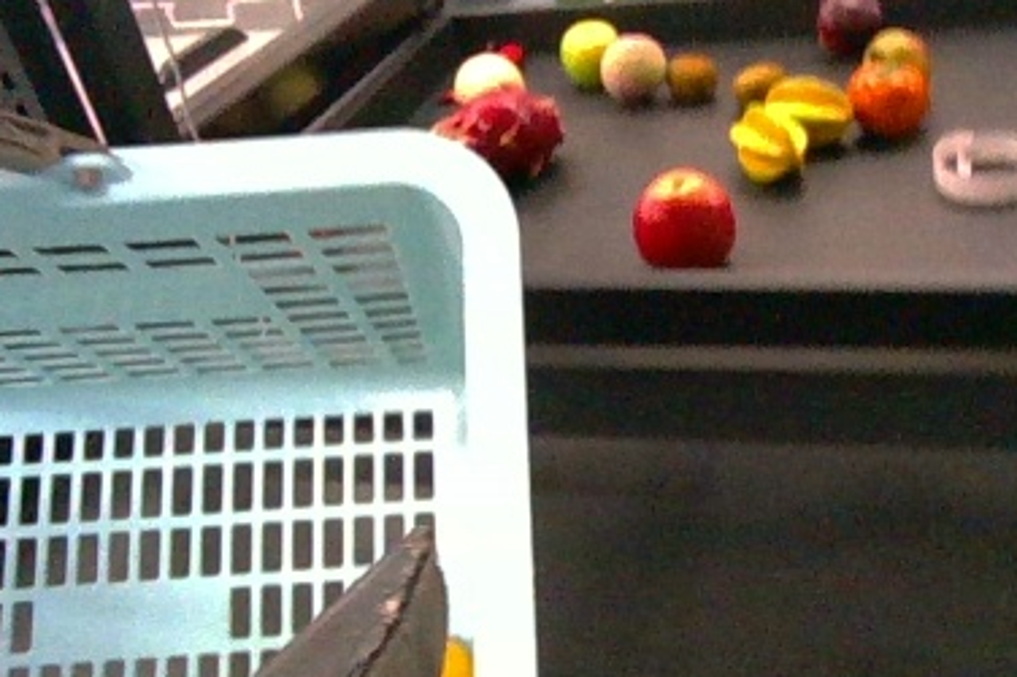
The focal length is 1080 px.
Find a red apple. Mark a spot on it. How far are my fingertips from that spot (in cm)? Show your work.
Where the fingertips would meet: at (745, 556), depth ≈ 10.0 cm
Red apple: at (685, 220), depth ≈ 96.4 cm
Ahead = object depth - fingertip depth = 96.4 - 10.0 = 86.4 cm
Right of the fingertips ≈ 1.4 cm
Down from the fingertips ≈ -10.5 cm
Distance = √(ahead² + right² + down²) = √(86.4² + 1.4² + (-10.5)²) = 87.0 cm
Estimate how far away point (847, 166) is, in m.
1.13
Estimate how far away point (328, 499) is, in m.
0.49
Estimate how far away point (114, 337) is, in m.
0.43
